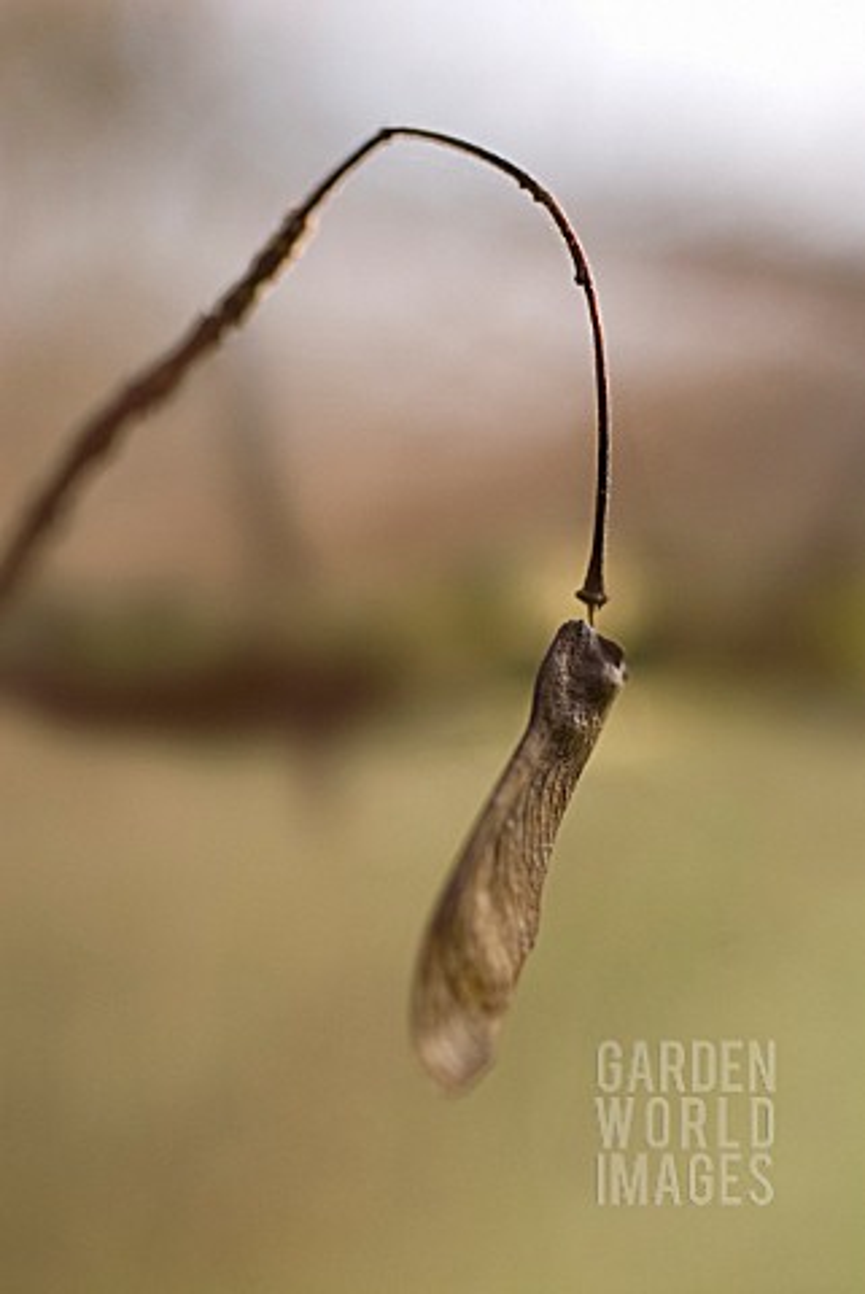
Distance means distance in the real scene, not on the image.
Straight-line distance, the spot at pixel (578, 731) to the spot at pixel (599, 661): 8 mm.
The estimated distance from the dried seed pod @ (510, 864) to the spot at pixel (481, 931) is 7 mm.
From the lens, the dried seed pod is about 195 mm away.
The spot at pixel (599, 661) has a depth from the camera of 211 mm.
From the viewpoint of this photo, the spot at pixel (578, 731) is 206 mm away.
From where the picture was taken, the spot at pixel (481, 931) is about 189 mm away.
